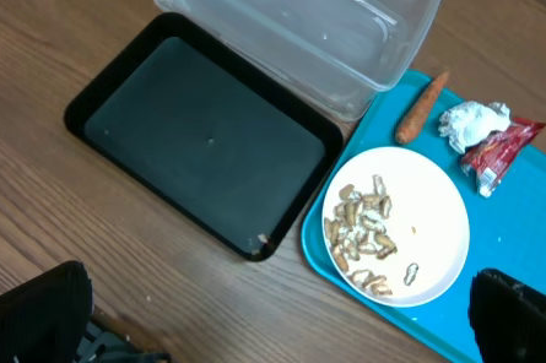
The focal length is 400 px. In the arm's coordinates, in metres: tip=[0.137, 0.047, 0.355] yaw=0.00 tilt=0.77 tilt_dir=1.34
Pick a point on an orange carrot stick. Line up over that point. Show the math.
Orange carrot stick: pixel (410, 128)
Spot straight below the gripper: (208, 267)
Offset right in the picture: about 0.240 m
Offset up in the picture: about 0.169 m
Picture right, in the arm's axes = (cos(yaw), sin(yaw)) = (cos(0.00), sin(0.00)) = (1.000, 0.000)
Picture up, in the arm's axes = (-sin(yaw), cos(yaw)) = (0.000, 1.000)
Move = offset right * picture right + offset up * picture up = 0.240 * (1.000, 0.000) + 0.169 * (0.000, 1.000) = (0.240, 0.169) m
New position = tip + move = (0.137, 0.047) + (0.240, 0.169) = (0.377, 0.216) m
Length of the move = sqrt(0.240^2 + 0.169^2) = 0.294 m
Lined up before the move (within 0.02 m)? 0.294 >= 0.02, so no
